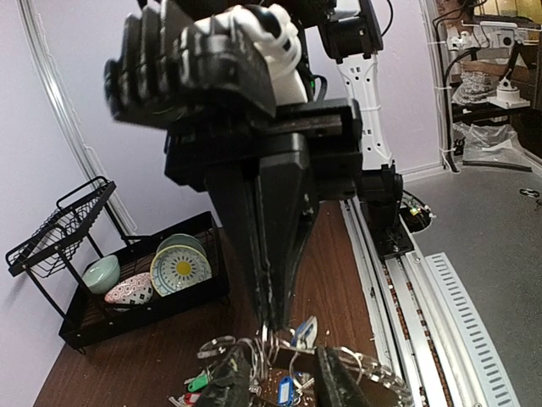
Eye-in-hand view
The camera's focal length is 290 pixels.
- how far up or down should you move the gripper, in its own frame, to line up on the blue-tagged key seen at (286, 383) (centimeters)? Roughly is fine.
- You'd move 27 centimetres down.
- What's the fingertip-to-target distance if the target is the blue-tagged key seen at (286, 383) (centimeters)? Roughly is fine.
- Something like 31 centimetres.
